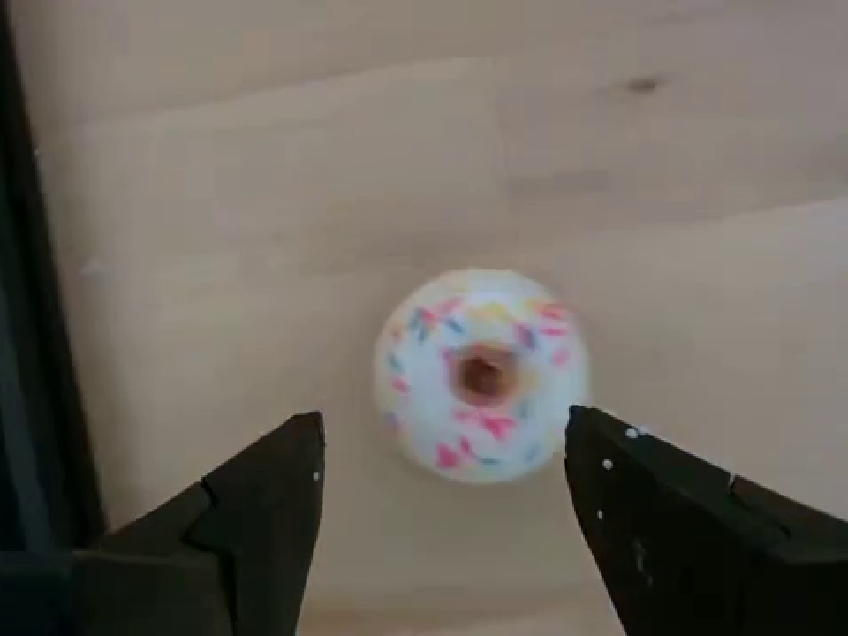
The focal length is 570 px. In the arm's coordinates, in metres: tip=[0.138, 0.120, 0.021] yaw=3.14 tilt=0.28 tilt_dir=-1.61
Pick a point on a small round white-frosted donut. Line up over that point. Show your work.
Small round white-frosted donut: at (481, 373)
Spot straight below the gripper: (430, 396)
Gap right in the image ≈ 0.013 m
Gap up in the image ≈ 0.005 m
Image right, in the arm's axes = (cos(yaw), sin(yaw)) = (cos(3.14), sin(3.14)) = (-1.000, 0.002)
Image up, in the arm's axes = (-sin(yaw), cos(yaw)) = (-0.002, -1.000)
Move = gap right * image right + gap up * image up = 0.013 * (-1.000, 0.002) + 0.005 * (-0.002, -1.000) = (-0.013, -0.005) m
Goal = tip + move = (0.138, 0.120) + (-0.013, -0.005) = (0.125, 0.115) m
Distance to move = sqrt((-0.013)^2 + (-0.005)^2) = 0.014 m
Lined up before moving (within 0.02 m)? 0.014 < 0.02, so yes
